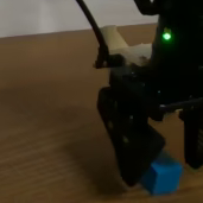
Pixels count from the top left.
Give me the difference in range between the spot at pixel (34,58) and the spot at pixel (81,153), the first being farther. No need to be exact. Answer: Roughly 175mm
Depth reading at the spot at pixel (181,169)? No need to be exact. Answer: Roughly 377mm
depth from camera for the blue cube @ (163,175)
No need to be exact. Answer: Roughly 370mm
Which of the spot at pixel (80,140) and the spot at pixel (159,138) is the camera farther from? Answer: The spot at pixel (80,140)
